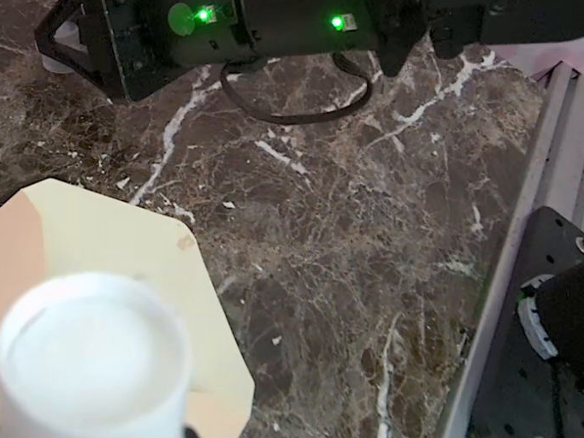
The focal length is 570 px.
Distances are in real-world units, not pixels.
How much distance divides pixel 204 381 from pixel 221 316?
0.04 meters

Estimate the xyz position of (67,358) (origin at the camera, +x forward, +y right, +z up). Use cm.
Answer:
(6.3, -2.5, -1.5)

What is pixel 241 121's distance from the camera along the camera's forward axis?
0.42 metres

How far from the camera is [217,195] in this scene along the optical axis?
1.236 feet

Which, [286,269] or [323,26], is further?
[286,269]

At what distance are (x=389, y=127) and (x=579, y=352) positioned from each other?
17.4 cm

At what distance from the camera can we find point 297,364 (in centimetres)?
35.2

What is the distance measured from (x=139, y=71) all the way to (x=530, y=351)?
0.962ft

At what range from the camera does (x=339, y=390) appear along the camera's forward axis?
0.36 meters

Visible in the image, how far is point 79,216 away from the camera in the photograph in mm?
304

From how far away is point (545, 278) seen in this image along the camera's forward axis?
0.46m

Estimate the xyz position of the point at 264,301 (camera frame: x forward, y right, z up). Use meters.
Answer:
(0.359, -0.019, -0.044)

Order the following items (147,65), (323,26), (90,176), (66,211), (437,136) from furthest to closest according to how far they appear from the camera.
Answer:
(437,136)
(90,176)
(66,211)
(147,65)
(323,26)

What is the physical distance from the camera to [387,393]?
377 mm

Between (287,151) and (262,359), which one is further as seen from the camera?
(287,151)

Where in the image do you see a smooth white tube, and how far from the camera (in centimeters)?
(91, 364), 6.4 centimeters

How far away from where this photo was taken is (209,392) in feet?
1.02

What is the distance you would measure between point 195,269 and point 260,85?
163 mm
